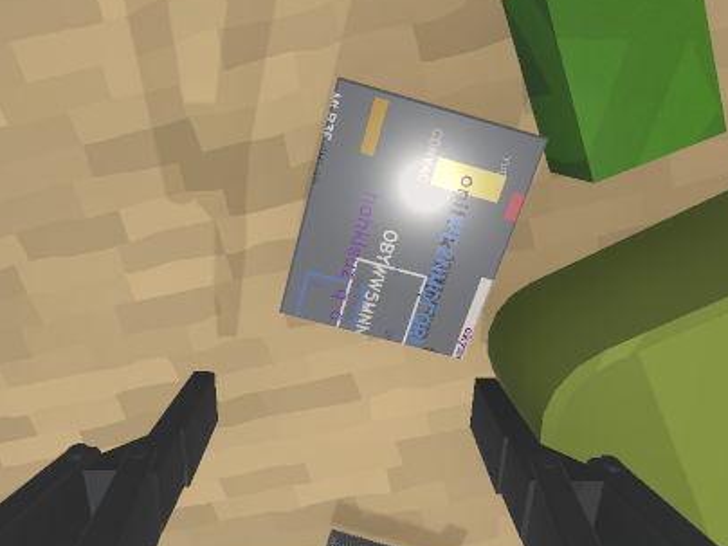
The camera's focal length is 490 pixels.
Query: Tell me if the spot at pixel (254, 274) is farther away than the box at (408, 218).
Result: yes
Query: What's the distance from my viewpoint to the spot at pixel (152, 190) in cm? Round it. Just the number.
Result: 16
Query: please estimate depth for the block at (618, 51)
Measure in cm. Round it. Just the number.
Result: 12
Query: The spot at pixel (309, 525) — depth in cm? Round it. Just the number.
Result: 20
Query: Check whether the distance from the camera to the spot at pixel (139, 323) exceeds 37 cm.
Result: no
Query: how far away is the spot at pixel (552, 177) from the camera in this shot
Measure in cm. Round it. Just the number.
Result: 16
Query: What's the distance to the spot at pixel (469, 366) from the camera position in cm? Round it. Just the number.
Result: 18
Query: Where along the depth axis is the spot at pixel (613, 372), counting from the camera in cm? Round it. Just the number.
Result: 18
